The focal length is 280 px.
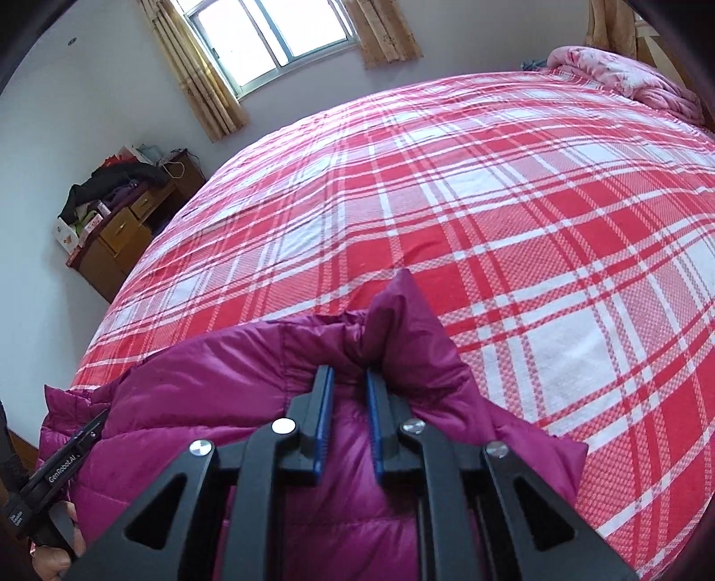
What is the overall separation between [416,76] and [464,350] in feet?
6.212

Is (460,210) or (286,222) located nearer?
(460,210)

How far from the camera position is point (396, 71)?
1244 mm

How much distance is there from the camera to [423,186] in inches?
8.95

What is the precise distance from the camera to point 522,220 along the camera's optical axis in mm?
155

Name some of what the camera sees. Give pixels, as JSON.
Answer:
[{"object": "jacket", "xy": [214, 383]}, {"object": "pink floral quilt", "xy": [626, 76]}]

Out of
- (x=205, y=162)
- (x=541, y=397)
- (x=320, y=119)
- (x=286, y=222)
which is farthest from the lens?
(x=205, y=162)

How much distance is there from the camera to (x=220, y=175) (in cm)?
73.5

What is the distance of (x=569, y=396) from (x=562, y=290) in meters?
0.059

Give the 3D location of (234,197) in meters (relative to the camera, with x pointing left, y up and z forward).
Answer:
(0.216, 0.203, 0.458)

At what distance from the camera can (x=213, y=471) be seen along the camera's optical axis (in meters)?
0.061

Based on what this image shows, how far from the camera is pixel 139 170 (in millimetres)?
1231

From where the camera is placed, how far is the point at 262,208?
34.9 cm

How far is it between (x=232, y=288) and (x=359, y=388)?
0.585 ft

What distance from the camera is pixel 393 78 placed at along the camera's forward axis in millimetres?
1288

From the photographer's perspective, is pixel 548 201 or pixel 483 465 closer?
pixel 483 465

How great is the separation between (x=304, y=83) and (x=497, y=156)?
1.770 metres

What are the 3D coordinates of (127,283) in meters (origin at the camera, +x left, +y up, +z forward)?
(0.486, 0.048, 0.456)
